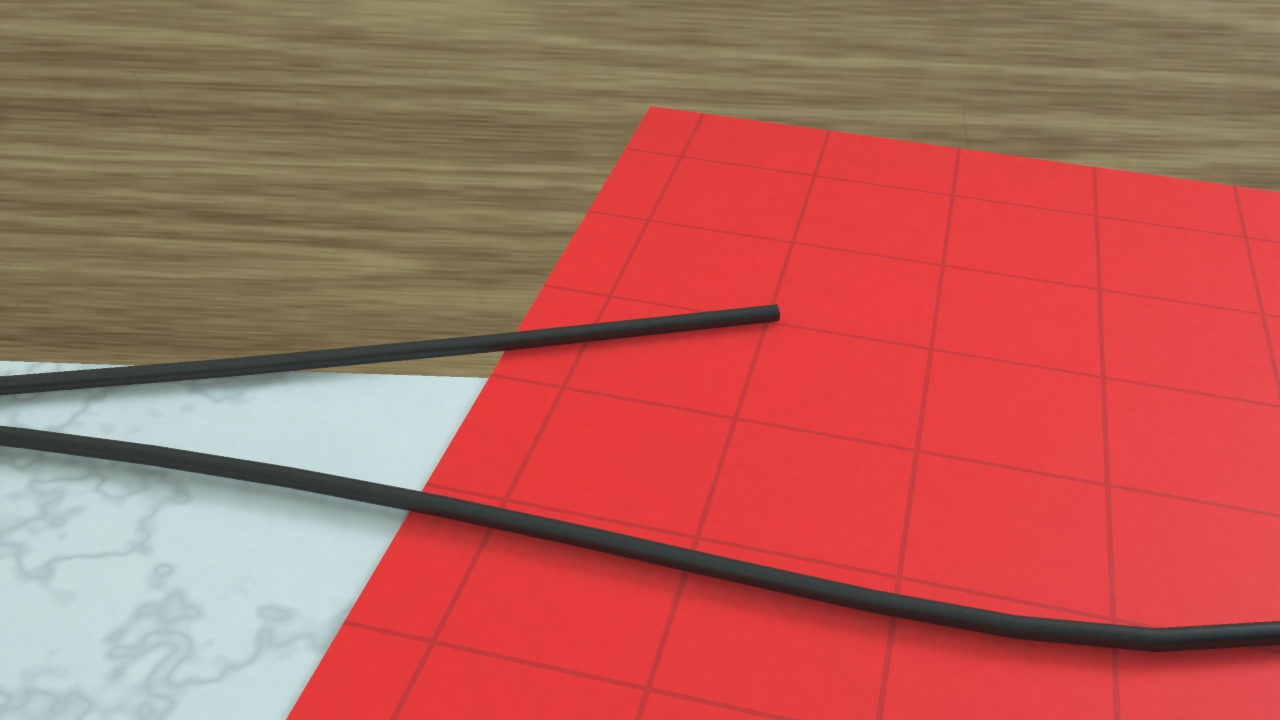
Would the surface at (492, 326) be more than 0.46 m from the camera in this shot?
A: No B: Yes
B: Yes
Any idea how far the surface at (229, 361) is from the surface at (130, 456)?
A: 0.026 m B: 0.056 m
A: 0.026 m
What is the distance between the camera and the surface at (259, 469)?
A: 0.106 m B: 0.028 m C: 0.209 m D: 0.054 m
C: 0.209 m
What is the distance between the camera and the surface at (229, 361)?
A: 0.131 m B: 0.406 m C: 0.231 m D: 0.075 m
C: 0.231 m
What's the range from the camera to the surface at (668, 554)?
A: 0.342 m B: 0.196 m
B: 0.196 m
the surface at (130, 456) or the surface at (640, 330) nearer to camera
A: the surface at (130, 456) B: the surface at (640, 330)
A: the surface at (130, 456)
